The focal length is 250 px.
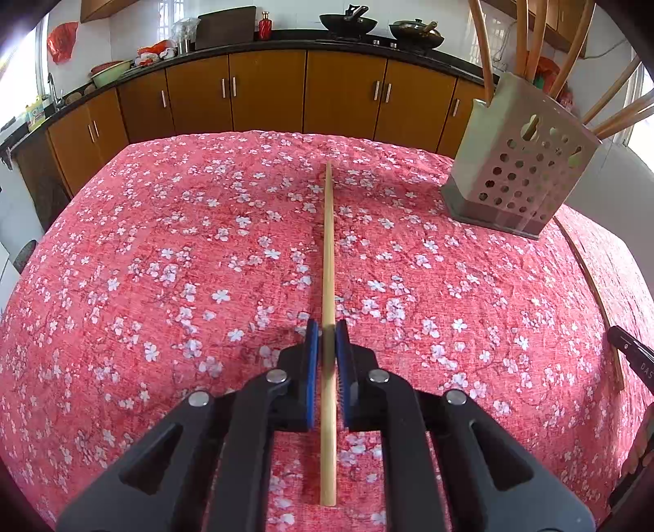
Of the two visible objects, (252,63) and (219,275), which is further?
(252,63)

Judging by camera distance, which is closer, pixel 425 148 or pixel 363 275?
pixel 363 275

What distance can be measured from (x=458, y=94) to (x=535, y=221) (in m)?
1.254

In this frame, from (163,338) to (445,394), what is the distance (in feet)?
0.464

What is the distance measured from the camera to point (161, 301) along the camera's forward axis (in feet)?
0.437

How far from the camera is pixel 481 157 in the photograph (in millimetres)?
164

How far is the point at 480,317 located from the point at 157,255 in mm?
234

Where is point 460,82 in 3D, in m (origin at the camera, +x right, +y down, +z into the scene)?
(0.700, -0.966, 0.906)

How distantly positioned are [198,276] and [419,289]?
0.144 m

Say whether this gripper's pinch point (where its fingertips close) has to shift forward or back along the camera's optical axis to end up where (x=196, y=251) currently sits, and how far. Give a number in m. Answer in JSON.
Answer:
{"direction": "forward", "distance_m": 0.030}

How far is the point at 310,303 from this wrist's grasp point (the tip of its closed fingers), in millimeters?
21

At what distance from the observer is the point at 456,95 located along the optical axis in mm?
970

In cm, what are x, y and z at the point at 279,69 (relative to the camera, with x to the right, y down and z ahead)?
(-22.4, -95.7, 92.4)

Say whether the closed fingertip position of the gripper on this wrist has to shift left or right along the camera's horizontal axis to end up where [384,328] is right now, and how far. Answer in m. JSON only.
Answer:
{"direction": "right", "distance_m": 0.034}

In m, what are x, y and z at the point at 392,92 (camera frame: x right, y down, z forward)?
(0.333, -0.882, 1.013)

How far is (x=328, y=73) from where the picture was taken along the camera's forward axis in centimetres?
94.8

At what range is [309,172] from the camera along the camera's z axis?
233 millimetres

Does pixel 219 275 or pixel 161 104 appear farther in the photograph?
pixel 161 104

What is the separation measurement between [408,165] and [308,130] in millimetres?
1140

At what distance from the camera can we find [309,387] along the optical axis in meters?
0.075

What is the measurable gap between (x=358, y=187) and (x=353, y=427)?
0.660ft

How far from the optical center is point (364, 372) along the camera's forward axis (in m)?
0.084

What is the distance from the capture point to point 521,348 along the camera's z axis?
131 mm

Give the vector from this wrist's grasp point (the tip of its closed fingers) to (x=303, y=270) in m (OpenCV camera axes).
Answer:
(-0.014, -0.033, 0.028)

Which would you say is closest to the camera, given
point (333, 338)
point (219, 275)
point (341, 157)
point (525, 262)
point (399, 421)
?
point (399, 421)

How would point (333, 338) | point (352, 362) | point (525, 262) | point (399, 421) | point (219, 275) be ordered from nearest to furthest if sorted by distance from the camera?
point (399, 421)
point (352, 362)
point (333, 338)
point (219, 275)
point (525, 262)

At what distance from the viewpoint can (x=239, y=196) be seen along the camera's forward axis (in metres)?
0.203
